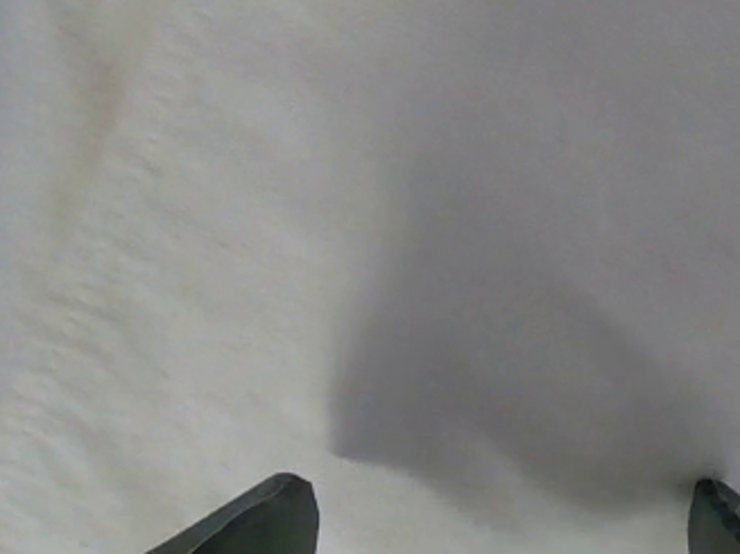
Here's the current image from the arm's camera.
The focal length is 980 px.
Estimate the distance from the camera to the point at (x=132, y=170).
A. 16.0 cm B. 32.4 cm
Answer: A
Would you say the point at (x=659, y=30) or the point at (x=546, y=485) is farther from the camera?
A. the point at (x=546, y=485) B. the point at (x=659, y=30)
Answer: A
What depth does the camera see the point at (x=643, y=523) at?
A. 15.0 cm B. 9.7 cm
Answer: A
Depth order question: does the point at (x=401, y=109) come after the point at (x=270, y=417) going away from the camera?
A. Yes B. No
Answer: B
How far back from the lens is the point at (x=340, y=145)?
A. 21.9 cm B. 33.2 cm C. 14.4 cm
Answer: C
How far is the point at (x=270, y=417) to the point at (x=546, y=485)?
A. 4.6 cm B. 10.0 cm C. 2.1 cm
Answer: A
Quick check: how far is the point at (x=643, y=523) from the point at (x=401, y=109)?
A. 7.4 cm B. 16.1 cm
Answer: A
